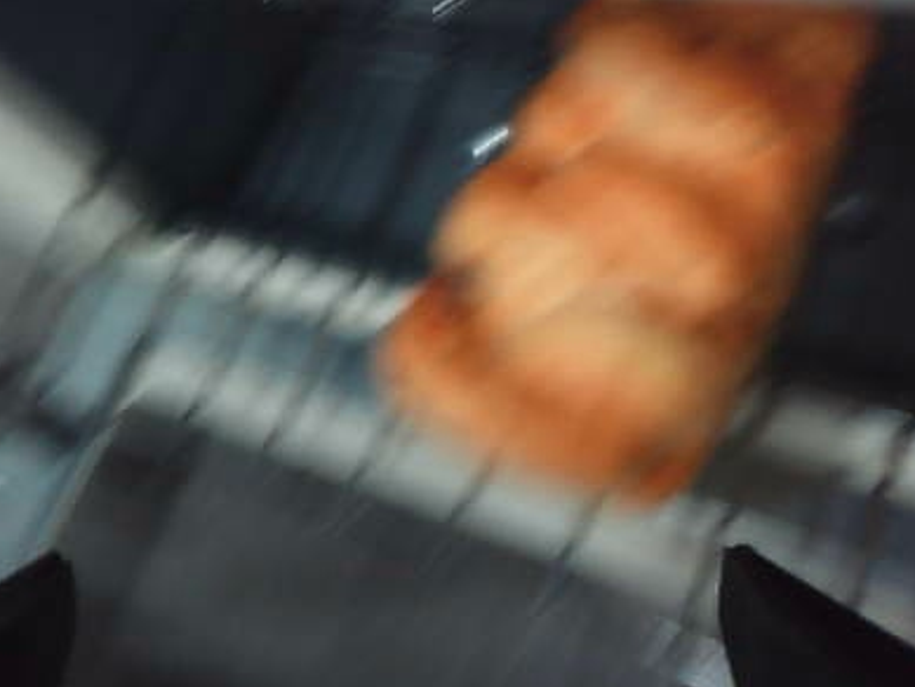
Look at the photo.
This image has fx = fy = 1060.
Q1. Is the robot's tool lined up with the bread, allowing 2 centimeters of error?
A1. No.

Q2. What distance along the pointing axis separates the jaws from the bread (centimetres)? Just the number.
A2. 5

